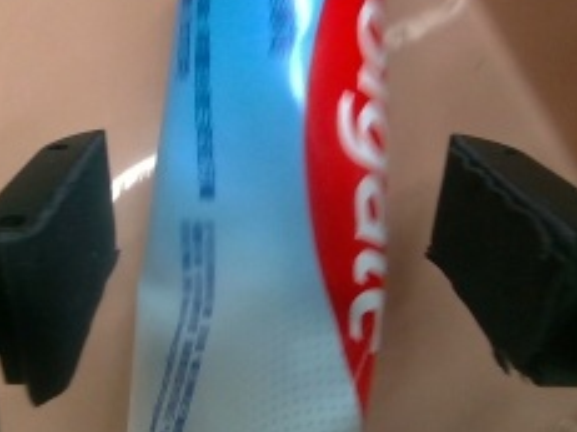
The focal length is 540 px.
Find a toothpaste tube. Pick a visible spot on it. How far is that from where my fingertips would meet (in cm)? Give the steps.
Where the fingertips would meet: at (264, 199), depth ≈ 10.8 cm
Toothpaste tube: at (261, 303), depth ≈ 9.3 cm
Ahead = object depth - fingertip depth = 9.3 - 10.8 = -1.5 cm
Right of the fingertips ≈ -0.1 cm
Down from the fingertips ≈ 1.8 cm
Distance = √(ahead² + right² + down²) = √((-1.5)² + (-0.1)² + 1.8²) = 2.3 cm
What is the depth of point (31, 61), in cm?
13.5
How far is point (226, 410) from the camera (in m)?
0.09
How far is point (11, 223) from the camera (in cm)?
8.1
